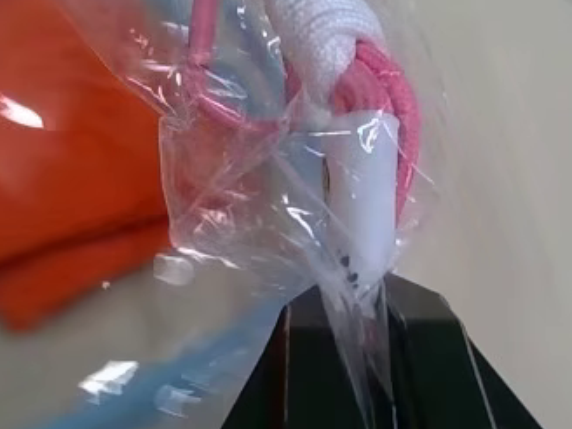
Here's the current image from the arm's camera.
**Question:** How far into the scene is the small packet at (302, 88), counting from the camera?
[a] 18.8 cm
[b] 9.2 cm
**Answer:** [b]

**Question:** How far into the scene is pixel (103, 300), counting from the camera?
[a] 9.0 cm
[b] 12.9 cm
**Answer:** [b]

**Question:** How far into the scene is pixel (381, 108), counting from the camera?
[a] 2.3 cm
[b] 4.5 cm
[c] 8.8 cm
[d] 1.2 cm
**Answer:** [c]

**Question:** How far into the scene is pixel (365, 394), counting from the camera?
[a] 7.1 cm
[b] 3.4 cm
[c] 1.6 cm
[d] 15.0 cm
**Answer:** [a]

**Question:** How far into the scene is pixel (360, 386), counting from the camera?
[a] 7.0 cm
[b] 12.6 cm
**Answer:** [a]

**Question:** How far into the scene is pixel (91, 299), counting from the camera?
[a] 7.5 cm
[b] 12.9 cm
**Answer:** [b]

